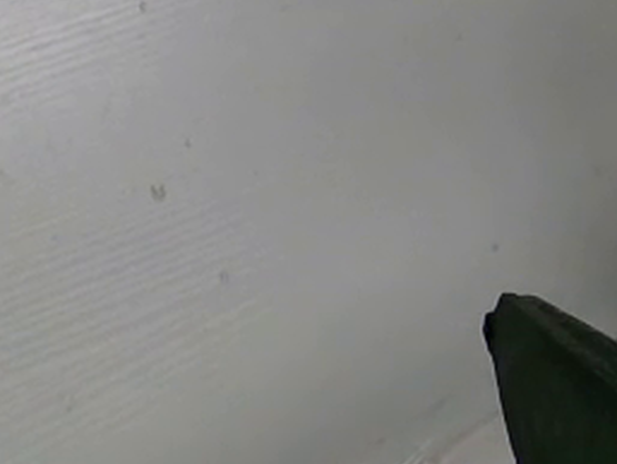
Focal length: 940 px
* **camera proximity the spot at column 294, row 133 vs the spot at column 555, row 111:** the spot at column 294, row 133
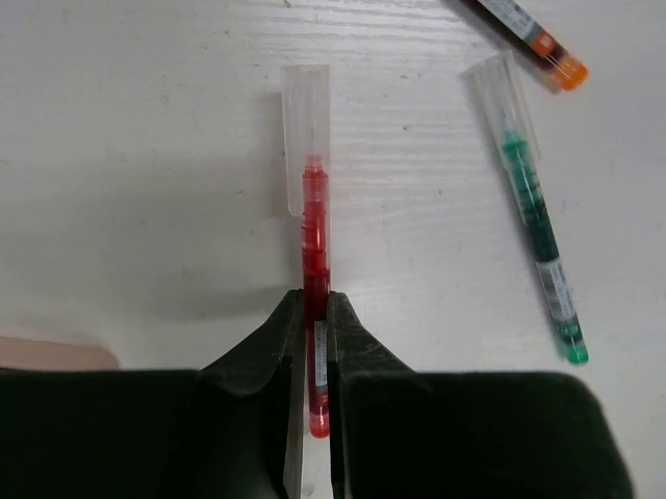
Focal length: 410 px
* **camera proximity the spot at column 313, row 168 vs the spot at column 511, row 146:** the spot at column 313, row 168
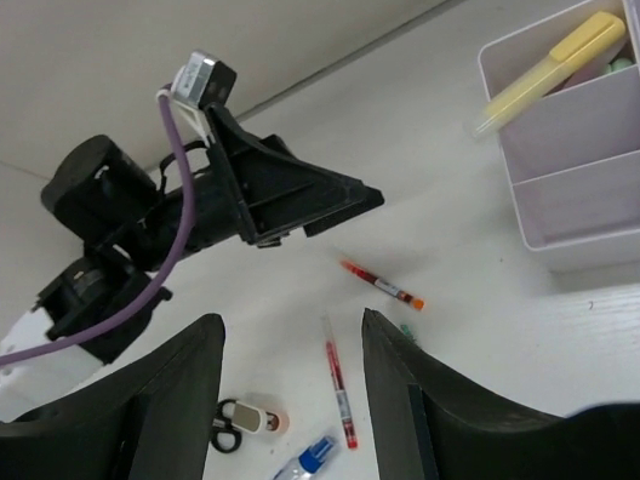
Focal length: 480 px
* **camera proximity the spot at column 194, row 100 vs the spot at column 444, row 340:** the spot at column 194, row 100
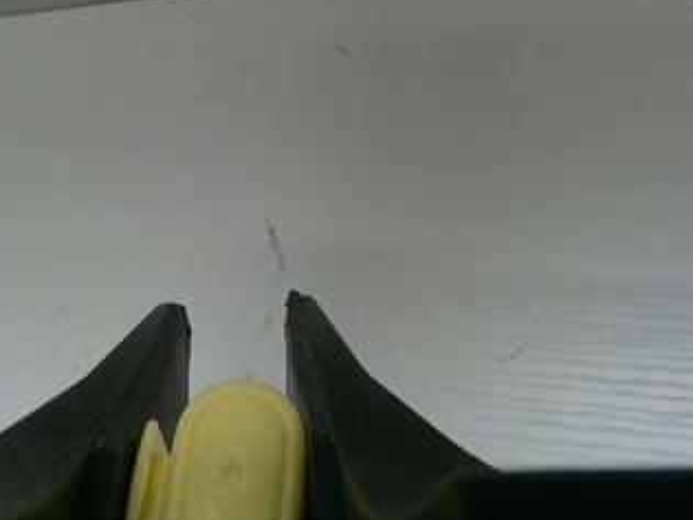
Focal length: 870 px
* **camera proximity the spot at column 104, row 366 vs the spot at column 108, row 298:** the spot at column 104, row 366
